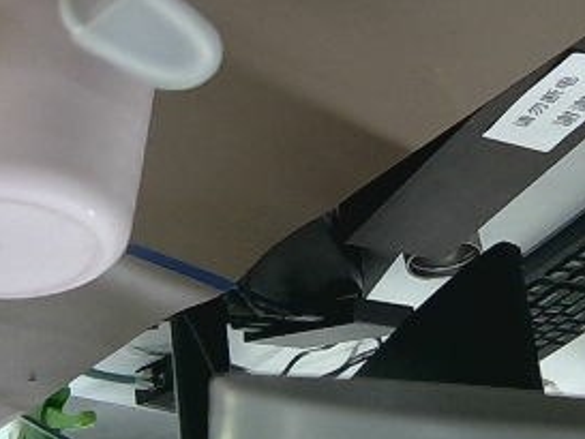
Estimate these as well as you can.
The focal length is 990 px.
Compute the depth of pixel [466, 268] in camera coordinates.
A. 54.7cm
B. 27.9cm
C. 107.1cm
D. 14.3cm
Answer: A
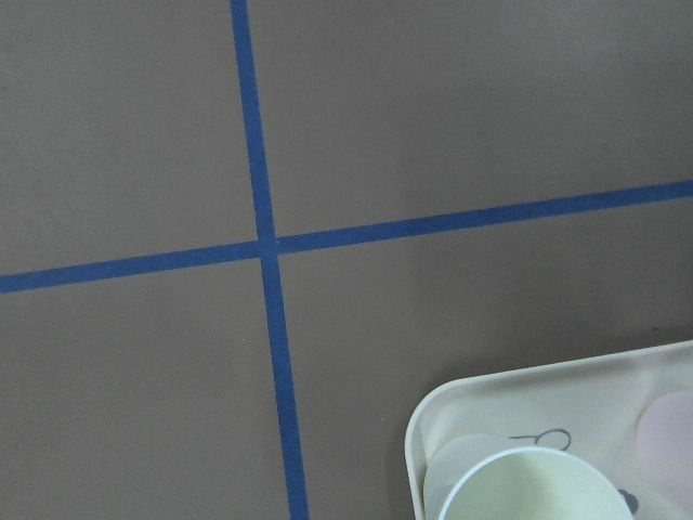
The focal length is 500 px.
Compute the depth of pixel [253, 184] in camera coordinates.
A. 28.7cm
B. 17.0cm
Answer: A
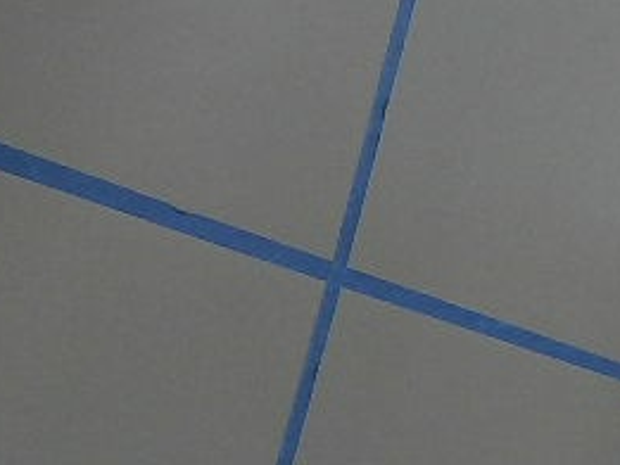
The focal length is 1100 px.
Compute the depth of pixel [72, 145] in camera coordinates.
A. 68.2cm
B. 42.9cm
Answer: B
